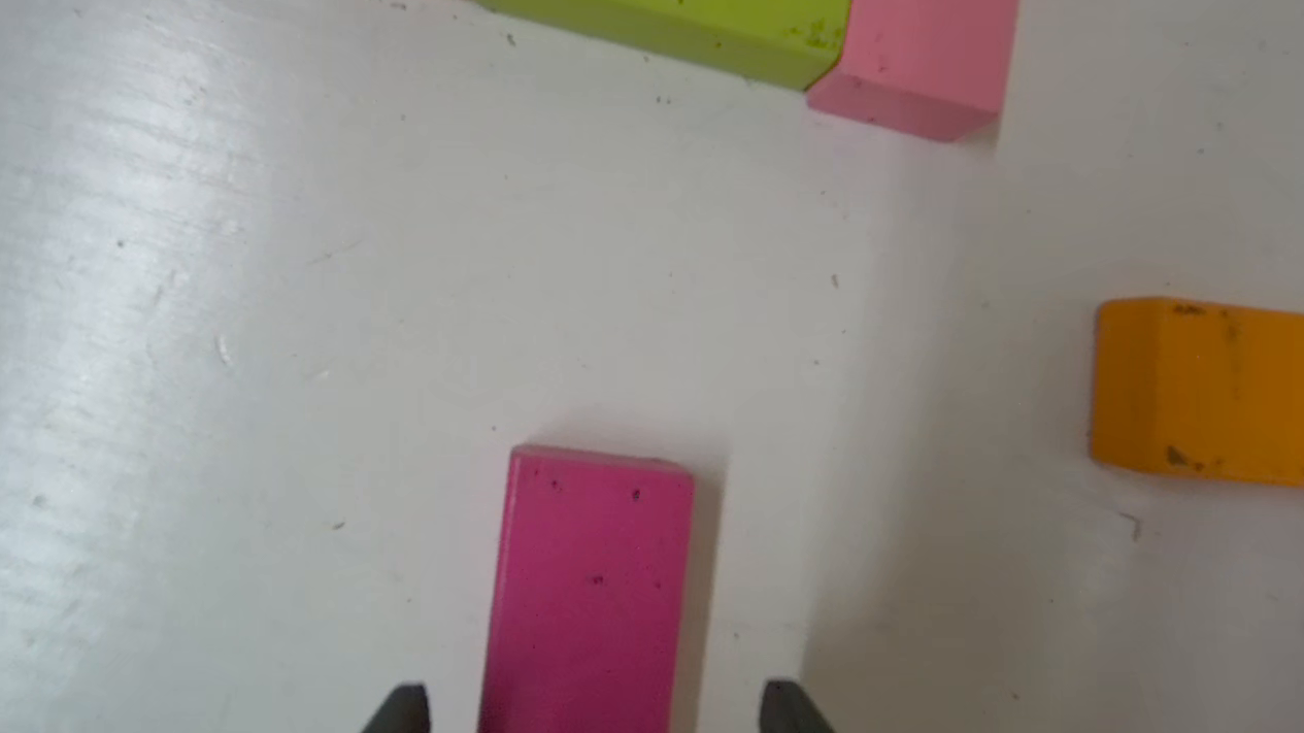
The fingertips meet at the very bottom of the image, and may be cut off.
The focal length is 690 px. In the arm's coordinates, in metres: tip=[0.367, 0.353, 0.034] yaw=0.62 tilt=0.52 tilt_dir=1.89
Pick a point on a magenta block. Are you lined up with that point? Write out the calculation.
Magenta block: at (579, 587)
Going straight down, the gripper lands at: (575, 699)
Error right in the picture ≈ 0.001 m
Error up in the picture ≈ 0.015 m
Picture right, in the arm's axes = (cos(yaw), sin(yaw)) = (cos(0.62), sin(0.62)) = (0.814, 0.581)
Picture up, in the arm's axes = (-sin(yaw), cos(yaw)) = (-0.581, 0.814)
Move = error right × picture right + error up × picture up = 0.001 × (0.814, 0.581) + 0.015 × (-0.581, 0.814) = (-0.008, 0.013) m
Target = tip + move = (0.367, 0.353) + (-0.008, 0.013) = (0.359, 0.366) m
Length of the move = √((-0.008)² + 0.013²) = 0.015 m
Lined up (within 0.02 m)? 0.015 < 0.02, so yes
